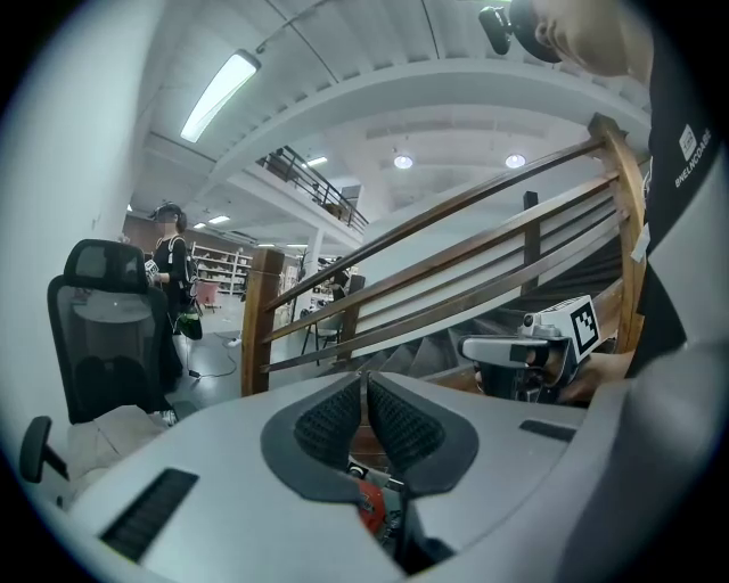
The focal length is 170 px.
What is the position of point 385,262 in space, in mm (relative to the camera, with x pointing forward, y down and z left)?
(2438, -400, -340)

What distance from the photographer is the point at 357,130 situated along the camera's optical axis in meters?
3.177

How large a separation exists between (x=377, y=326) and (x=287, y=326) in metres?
1.534

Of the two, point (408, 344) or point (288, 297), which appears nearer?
point (288, 297)

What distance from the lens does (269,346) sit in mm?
1128

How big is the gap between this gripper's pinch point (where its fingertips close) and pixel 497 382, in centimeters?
18.9

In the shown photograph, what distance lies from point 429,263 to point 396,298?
1.605 m

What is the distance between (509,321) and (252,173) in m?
3.992

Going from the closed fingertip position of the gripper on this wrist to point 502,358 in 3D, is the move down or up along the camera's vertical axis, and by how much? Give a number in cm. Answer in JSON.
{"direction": "down", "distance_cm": 2.4}

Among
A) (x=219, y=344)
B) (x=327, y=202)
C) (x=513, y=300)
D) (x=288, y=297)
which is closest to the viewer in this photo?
(x=288, y=297)

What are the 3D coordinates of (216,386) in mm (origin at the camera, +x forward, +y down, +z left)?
(1255, 949, 1421)

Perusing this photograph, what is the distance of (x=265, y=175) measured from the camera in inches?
97.57

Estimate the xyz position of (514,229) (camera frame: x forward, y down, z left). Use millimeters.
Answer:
(501, -229, -572)

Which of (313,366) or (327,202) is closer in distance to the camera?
(313,366)

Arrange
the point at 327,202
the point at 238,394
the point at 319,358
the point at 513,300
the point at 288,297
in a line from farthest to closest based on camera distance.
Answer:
the point at 327,202
the point at 513,300
the point at 238,394
the point at 288,297
the point at 319,358

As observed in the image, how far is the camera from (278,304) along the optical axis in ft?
3.361

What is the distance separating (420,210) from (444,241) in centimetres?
61.2

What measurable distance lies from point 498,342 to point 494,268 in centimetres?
207.6

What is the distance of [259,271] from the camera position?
102.4 centimetres

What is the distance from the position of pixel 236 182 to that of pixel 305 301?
280.1 centimetres

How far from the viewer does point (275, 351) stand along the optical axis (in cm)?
242.9

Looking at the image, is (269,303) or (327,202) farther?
(327,202)

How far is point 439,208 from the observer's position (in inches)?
25.47

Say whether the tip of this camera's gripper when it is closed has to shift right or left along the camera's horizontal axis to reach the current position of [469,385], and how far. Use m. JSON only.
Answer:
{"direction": "right", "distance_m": 0.466}

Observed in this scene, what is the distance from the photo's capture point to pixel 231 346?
2.089 metres

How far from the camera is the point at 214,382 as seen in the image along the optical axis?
4.272 ft

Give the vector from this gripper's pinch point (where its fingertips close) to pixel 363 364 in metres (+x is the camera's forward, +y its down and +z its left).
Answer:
(1.622, 0.741, -0.013)
